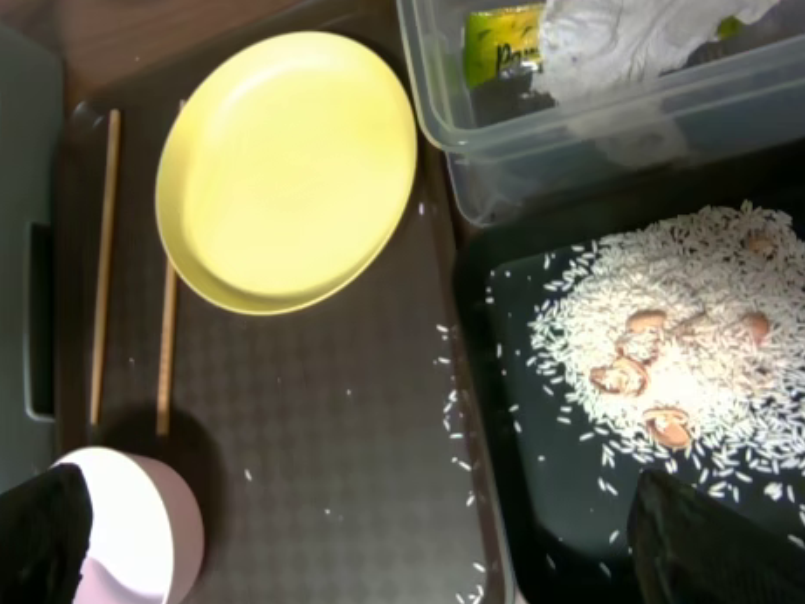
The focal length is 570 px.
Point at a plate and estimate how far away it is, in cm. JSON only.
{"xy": [285, 171], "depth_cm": 37.4}
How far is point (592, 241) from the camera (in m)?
0.299
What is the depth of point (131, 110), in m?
0.436
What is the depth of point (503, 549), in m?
0.277
